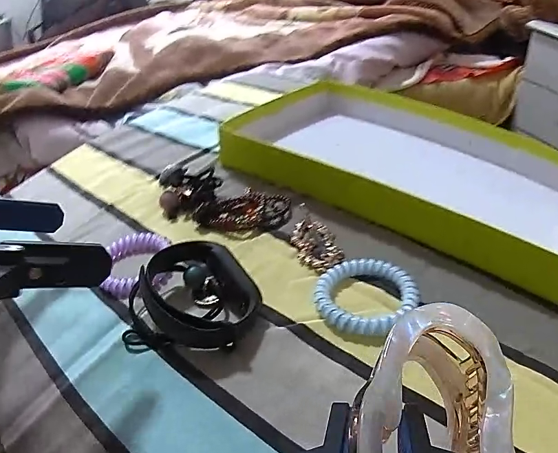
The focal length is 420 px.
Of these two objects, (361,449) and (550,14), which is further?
(550,14)

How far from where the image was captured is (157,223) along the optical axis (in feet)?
0.959

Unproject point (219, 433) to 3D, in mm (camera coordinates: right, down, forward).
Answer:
(-28, 86, 165)

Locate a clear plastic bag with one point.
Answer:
[444, 359]

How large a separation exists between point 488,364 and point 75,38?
6.778 feet

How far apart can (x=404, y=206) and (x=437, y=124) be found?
15.4 centimetres

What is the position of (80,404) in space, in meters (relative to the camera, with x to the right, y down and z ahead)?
(-0.102, 0.080, 0.179)

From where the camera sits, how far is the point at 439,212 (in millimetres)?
233

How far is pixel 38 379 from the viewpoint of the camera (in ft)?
0.631

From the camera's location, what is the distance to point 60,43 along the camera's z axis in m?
1.593

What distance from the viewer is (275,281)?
9.33 inches

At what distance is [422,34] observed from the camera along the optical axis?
0.938 metres

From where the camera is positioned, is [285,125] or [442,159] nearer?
[442,159]

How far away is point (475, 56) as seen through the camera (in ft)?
3.309

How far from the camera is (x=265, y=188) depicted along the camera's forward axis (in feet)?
1.033

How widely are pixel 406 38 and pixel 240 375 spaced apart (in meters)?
0.937

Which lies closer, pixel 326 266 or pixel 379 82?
pixel 326 266

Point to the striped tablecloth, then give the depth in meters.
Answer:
(210, 442), 0.162 meters

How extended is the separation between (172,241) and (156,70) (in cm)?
62.1
